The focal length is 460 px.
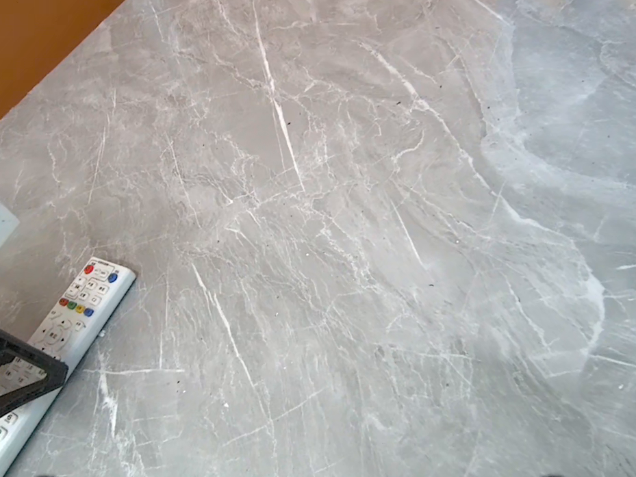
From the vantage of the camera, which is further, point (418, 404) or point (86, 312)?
point (86, 312)

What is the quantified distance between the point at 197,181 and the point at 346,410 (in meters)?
0.262

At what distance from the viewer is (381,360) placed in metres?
0.309

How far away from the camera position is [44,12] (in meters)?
0.706

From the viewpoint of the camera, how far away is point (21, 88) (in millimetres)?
703

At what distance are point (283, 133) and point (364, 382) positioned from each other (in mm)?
251

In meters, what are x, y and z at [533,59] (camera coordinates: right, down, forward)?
(0.197, -0.154, 0.430)

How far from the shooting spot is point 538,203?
1.133 ft

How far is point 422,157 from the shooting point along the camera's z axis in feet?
1.305

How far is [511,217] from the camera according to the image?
0.345 metres

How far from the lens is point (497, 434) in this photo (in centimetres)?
26.9

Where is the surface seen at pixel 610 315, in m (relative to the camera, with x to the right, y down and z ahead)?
(0.179, 0.044, 0.290)

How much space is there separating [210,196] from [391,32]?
26.3cm

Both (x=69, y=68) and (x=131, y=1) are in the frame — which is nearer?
(x=69, y=68)

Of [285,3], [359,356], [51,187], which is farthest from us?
[285,3]

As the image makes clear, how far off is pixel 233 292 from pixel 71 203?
0.240 metres

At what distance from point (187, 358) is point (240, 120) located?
0.250m

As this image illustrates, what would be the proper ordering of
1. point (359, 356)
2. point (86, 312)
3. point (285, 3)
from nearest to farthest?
point (359, 356), point (86, 312), point (285, 3)

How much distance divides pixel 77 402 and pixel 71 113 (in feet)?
1.264

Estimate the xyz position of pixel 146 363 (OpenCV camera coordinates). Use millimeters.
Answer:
(-133, 91, 353)

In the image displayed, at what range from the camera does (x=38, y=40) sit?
2.328 ft

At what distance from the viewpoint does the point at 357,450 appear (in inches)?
11.09
